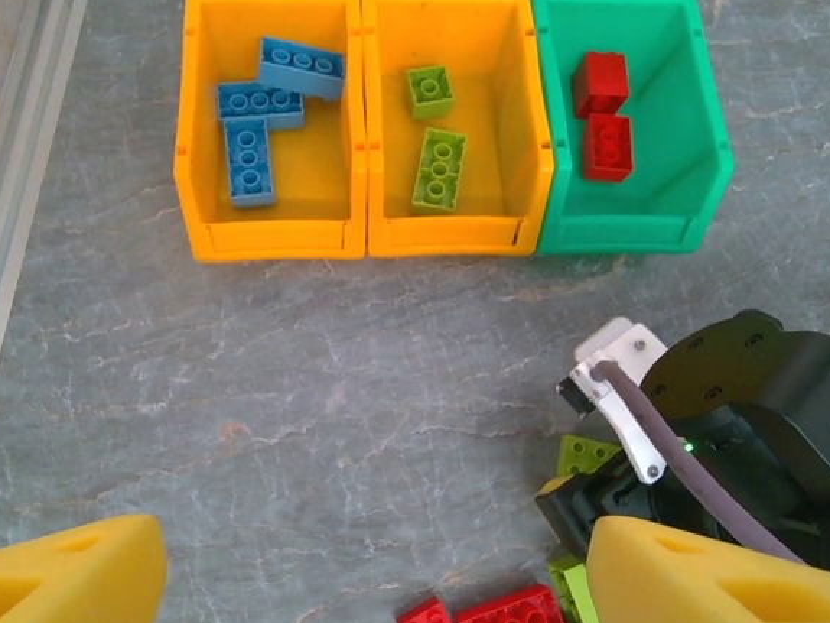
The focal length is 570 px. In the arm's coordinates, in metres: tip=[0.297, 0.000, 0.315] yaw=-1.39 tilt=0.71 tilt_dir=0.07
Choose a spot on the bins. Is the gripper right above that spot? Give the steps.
Bins: pixel (455, 242)
Where the gripper would land: (339, 493)
Offset right in the picture ≈ 0.080 m
Offset up in the picture ≈ 0.169 m
Picture right, in the arm's axes = (cos(yaw), sin(yaw)) = (cos(-1.39), sin(-1.39)) = (0.180, -0.984)
Picture up, in the arm's axes = (-sin(yaw), cos(yaw)) = (0.984, 0.180)
Move = offset right × picture right + offset up × picture up = 0.080 × (0.180, -0.984) + 0.169 × (0.984, 0.180) = (0.181, -0.048) m
New position = tip + move = (0.297, 0.000) + (0.181, -0.048) = (0.478, -0.048) m
Distance to move = √(0.181² + (-0.048)²) = 0.187 m
Lined up (within 0.02 m)? 0.187 ≥ 0.02, so no
